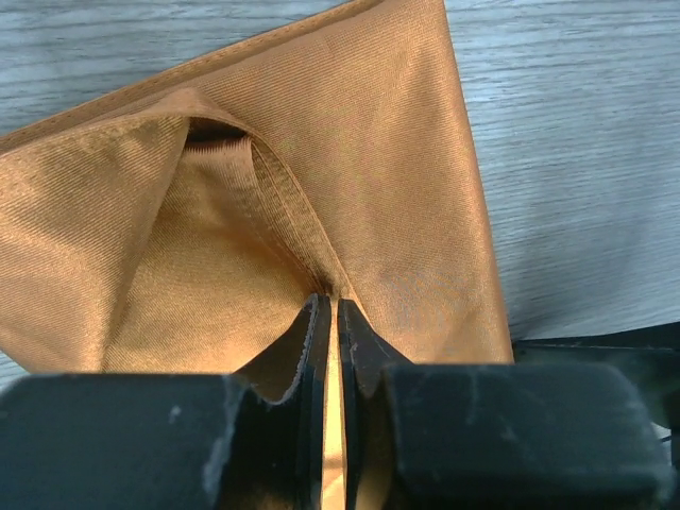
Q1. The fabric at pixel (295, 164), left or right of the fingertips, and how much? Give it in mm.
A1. It comes to 10mm left.

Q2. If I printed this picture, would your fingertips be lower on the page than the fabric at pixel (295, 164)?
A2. Yes.

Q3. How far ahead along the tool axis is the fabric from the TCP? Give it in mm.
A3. 23mm forward.

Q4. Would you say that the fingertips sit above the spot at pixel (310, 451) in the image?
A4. Yes.

